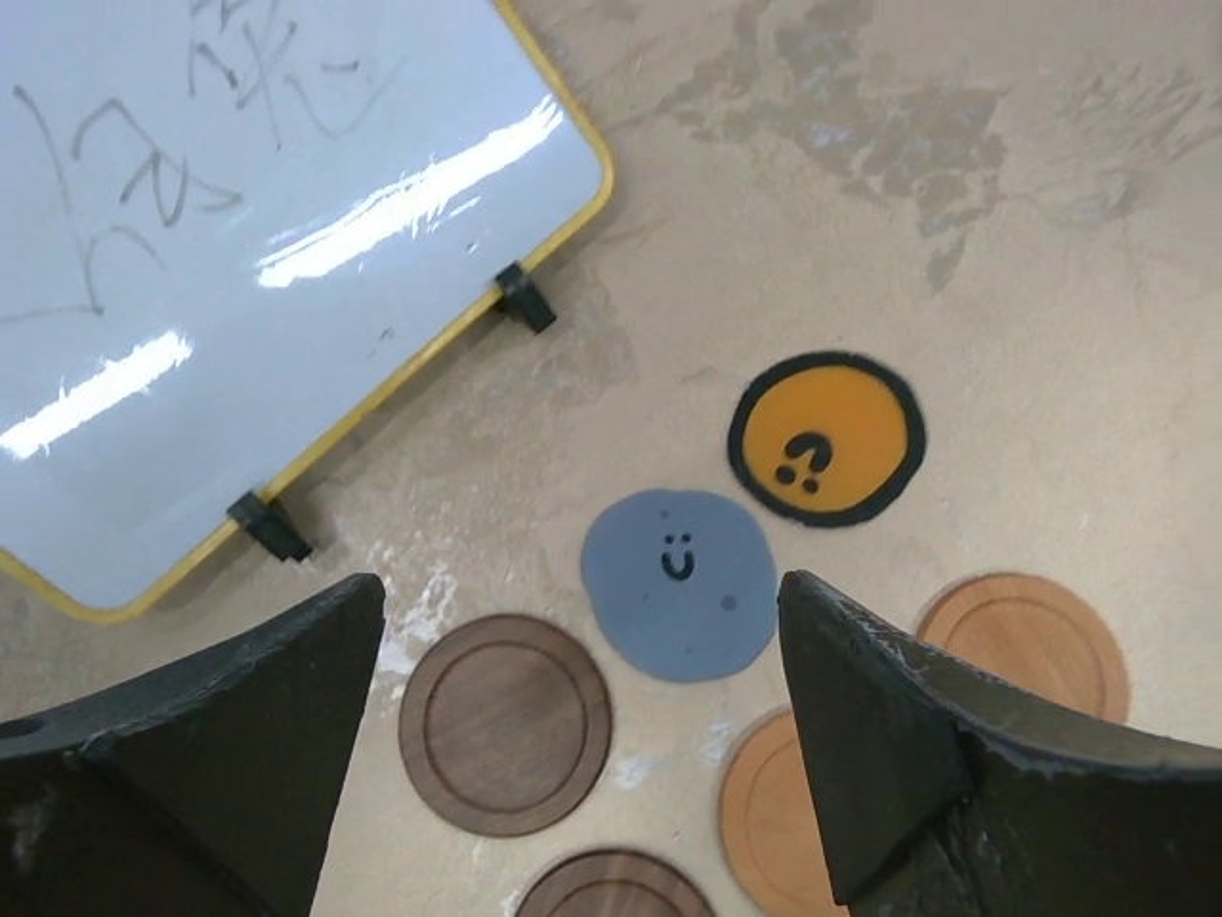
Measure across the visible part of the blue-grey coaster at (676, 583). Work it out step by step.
Real size ≈ 8.3 cm
Edges: (678, 491), (678, 682)
Size in pixels = 682 - 491 = 191 px
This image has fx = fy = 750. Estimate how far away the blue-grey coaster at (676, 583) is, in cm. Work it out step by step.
Distance = focal length * real size / size in pixels = 750 * 8.3 / 191 = 32.6 cm
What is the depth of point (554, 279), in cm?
36.2
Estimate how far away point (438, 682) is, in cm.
31.6
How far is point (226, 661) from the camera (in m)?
0.095
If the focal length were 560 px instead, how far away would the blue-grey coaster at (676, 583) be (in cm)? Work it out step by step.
Distance = focal length * real size / size in pixels = 560 * 8.3 / 191 = 24.3 cm
